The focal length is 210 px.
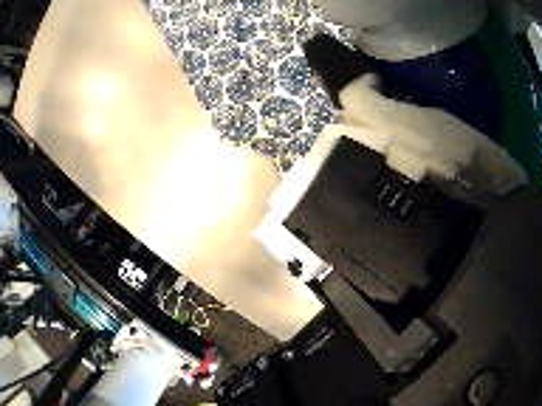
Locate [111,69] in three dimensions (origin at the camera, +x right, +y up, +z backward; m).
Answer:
(-0.223, 0.204, -0.222)

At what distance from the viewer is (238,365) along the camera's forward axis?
4.425 ft

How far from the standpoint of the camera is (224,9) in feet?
0.589

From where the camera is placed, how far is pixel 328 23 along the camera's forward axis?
169 millimetres

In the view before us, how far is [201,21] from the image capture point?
0.183 meters

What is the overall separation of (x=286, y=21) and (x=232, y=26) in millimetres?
62

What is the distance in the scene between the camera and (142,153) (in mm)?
256

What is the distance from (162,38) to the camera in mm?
212

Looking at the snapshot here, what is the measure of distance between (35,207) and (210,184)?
0.381 metres

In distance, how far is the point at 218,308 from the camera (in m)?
1.211

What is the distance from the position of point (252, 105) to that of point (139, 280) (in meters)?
0.333

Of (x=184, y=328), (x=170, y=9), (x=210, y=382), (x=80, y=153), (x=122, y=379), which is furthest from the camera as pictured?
(x=210, y=382)

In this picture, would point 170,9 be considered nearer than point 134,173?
Yes

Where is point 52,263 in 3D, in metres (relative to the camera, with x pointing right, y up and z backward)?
(-0.401, -0.123, -0.257)

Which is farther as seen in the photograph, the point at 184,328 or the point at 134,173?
the point at 184,328

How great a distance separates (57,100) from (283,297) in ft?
1.684

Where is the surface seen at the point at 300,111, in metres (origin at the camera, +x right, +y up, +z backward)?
(0.029, 0.082, -0.188)

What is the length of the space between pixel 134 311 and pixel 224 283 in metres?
0.162

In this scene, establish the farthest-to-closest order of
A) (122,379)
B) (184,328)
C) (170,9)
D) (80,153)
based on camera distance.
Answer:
(184,328) > (80,153) > (122,379) > (170,9)

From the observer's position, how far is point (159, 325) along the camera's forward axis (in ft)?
0.945

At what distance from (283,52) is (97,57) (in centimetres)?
29.1

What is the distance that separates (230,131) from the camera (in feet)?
0.671

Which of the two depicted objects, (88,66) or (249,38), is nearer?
(249,38)
